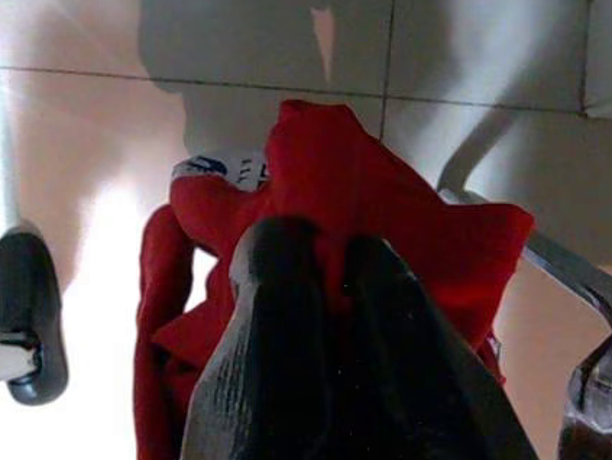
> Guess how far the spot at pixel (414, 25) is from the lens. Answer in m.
roughly 0.63 meters
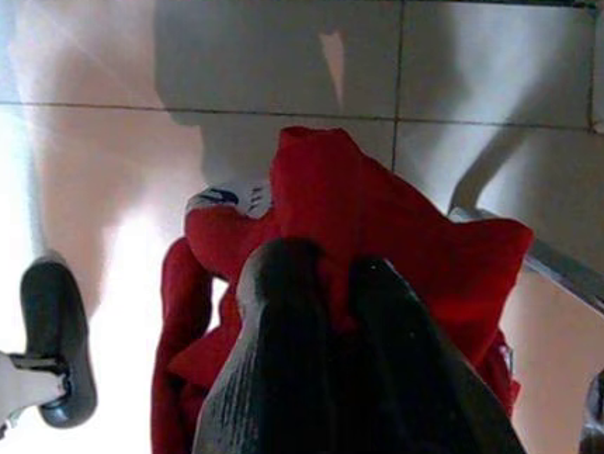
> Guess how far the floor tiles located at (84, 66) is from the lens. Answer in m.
roughly 0.63 meters
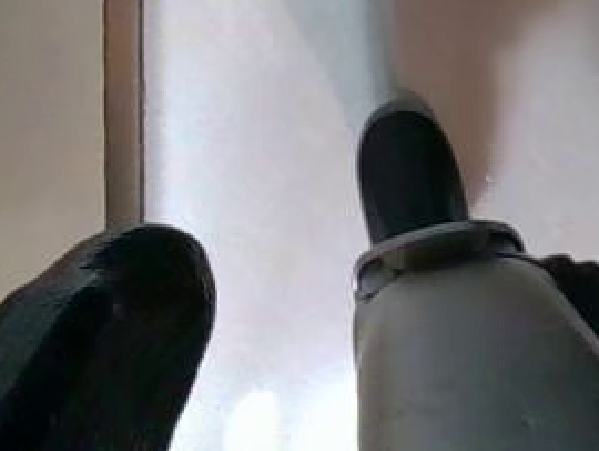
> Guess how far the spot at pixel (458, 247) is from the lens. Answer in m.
roughly 0.29 meters
